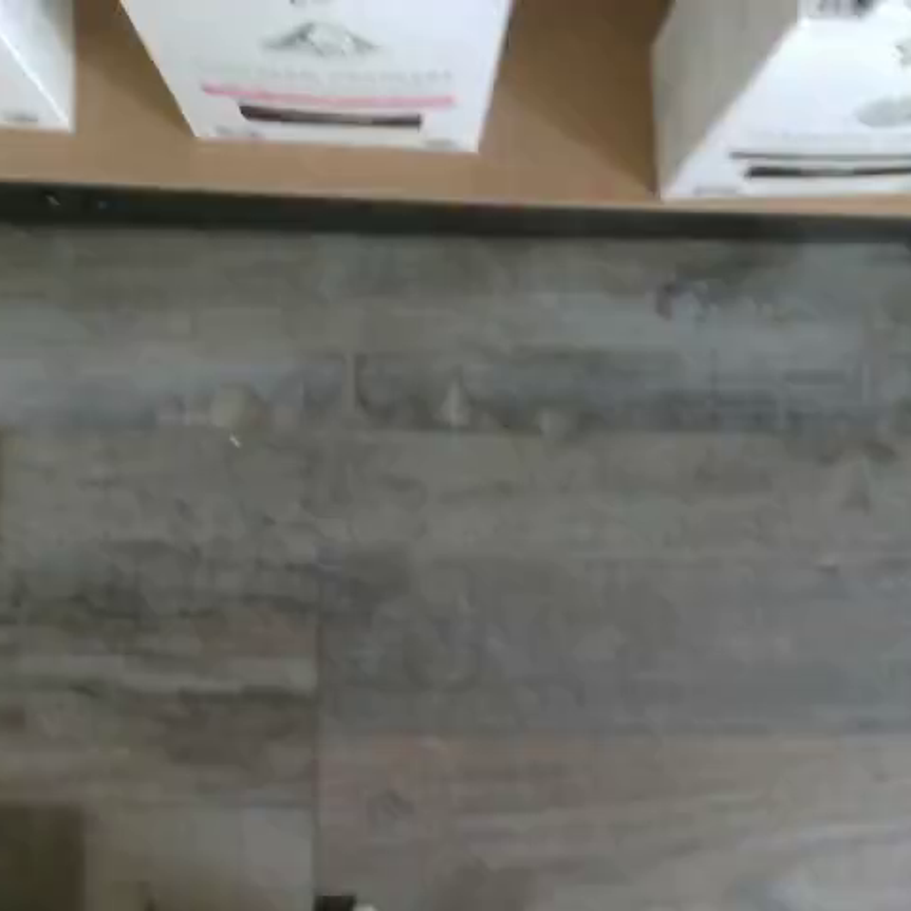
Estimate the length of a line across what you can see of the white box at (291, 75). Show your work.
Real size ≈ 11.8 cm
Endpoints: (164, 75), (494, 75)
Size in the image = 494 - 164 = 330 px
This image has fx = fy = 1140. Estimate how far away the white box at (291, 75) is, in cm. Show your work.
Distance = focal length · real size / size in the image = 1140 · 11.8 / 330 = 40.8 cm
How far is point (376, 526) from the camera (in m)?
0.549
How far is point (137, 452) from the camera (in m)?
0.546
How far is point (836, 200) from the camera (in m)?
0.491
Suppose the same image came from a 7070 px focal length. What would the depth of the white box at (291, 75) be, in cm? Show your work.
Distance = focal length · real size / size in the image = 7070 · 11.8 / 330 = 252.8 cm
